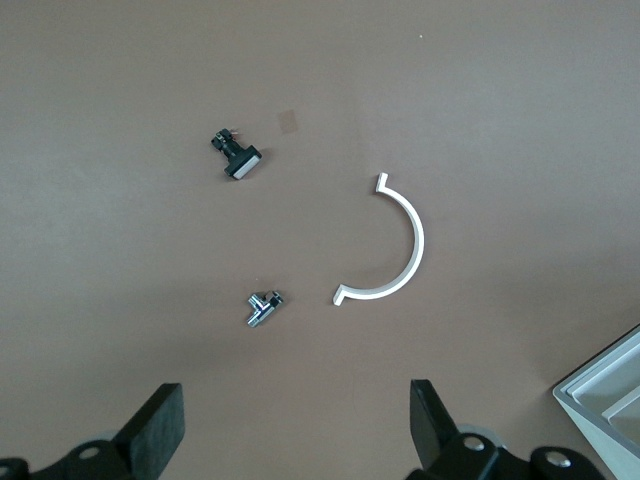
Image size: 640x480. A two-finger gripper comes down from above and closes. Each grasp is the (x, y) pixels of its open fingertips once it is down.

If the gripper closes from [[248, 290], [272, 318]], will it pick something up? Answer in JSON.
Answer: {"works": true}

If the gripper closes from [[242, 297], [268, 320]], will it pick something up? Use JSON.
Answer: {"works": true}

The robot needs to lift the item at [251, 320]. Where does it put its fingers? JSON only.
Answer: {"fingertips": [[247, 289], [273, 317]]}

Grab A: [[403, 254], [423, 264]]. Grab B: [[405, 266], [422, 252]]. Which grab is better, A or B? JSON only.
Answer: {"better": "A", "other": "finger_hits_object"}

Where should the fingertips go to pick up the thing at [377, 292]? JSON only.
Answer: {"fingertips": [[403, 255], [423, 263]]}

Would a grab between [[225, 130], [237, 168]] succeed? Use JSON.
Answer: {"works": false, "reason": "finger_hits_object"}

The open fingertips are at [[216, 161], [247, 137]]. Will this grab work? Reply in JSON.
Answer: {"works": true}

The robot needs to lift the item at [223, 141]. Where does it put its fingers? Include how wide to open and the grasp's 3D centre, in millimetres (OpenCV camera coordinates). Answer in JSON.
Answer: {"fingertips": [[221, 164], [245, 140]], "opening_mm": 47, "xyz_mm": [-122, -125, 528]}

